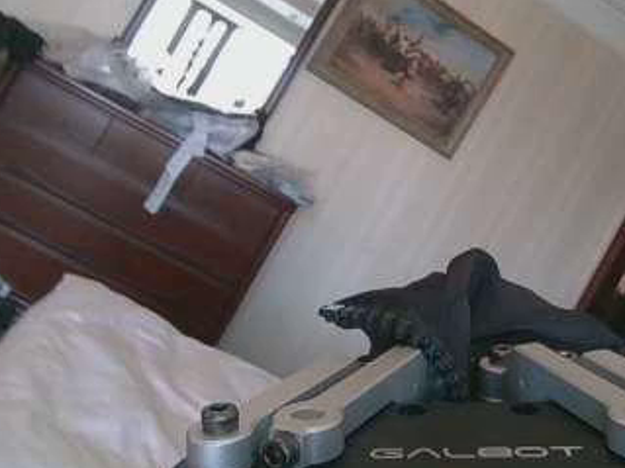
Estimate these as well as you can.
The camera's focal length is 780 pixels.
Input: Can I get the width of the framed painting near column 400, row 51? Roughly is fine.
Output: About 80 cm, judging by the image.
Input: Find which of the framed painting near column 400, row 51 and the dark dresser near column 57, row 167 lies farther from the camera.
Output: The framed painting is deeper.
Input: How far is the framed painting near column 400, row 51 from the dark dresser near column 57, row 167? Roughly is fine.
Output: Best guess: 157 cm.
